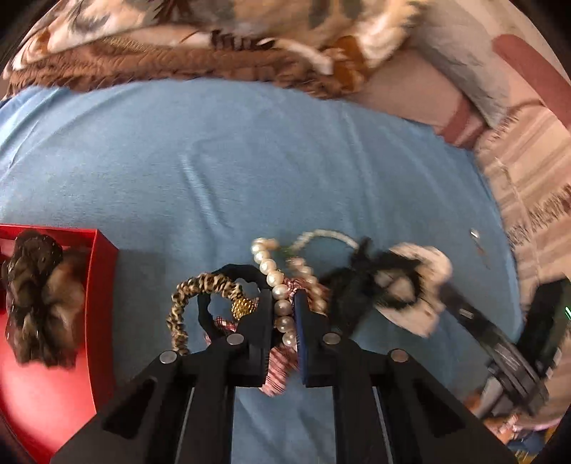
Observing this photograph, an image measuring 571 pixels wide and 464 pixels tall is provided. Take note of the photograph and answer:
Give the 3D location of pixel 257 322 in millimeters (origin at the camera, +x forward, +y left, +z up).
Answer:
(86, 11, -35)

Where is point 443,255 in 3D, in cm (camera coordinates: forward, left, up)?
(16.7, -15.0, -1.6)

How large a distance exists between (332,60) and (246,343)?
1.149ft

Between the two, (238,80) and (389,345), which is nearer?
(389,345)

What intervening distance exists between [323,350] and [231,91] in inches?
11.18

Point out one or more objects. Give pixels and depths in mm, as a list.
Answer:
- leopard scrunchie [200, 286]: 115 mm
- red tray [104, 286]: 106 mm
- blue bed sheet [250, 161]: 189 mm

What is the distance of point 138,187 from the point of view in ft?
0.49

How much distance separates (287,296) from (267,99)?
0.784 ft

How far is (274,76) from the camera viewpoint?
24.9cm

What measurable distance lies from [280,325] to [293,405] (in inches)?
3.05

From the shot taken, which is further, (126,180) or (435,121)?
(435,121)

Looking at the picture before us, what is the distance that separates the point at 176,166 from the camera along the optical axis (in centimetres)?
16.7

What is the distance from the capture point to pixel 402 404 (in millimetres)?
42

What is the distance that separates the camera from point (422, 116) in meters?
0.34

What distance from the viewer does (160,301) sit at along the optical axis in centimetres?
12.9

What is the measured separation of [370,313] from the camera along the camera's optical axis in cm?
17.0

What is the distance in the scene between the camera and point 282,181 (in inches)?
7.50

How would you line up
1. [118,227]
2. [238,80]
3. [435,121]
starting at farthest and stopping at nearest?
1. [435,121]
2. [238,80]
3. [118,227]
